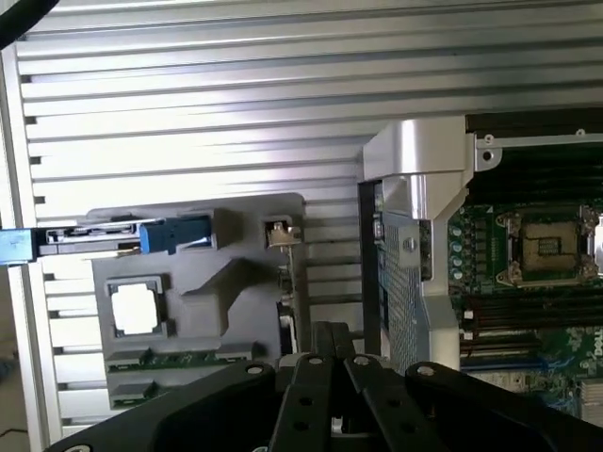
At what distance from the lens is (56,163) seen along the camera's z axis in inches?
14.65

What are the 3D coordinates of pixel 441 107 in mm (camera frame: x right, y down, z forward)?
(137, -120, 360)

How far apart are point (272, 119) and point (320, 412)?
12.70 inches

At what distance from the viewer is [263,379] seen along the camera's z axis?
0.099 metres

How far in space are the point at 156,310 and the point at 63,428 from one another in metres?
0.181

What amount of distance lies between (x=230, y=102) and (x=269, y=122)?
0.044 m

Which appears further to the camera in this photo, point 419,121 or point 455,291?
point 455,291

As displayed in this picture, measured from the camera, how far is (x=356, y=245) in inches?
14.73

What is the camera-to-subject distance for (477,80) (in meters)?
0.357

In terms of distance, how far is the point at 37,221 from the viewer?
1.238ft

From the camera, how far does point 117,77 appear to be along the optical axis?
0.364m

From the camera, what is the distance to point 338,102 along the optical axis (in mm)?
362

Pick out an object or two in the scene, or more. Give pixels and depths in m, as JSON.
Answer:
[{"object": "disk", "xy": [94, 237], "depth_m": 0.219}, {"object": "holder", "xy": [235, 235], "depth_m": 0.364}, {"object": "chip", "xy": [135, 310], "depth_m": 0.360}]

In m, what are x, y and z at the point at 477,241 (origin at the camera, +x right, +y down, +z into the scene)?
(0.168, 0.011, 0.353)

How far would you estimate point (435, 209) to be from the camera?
20.9cm

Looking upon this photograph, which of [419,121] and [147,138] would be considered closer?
[419,121]

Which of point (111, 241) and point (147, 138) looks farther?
point (147, 138)

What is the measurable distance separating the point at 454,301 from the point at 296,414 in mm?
322
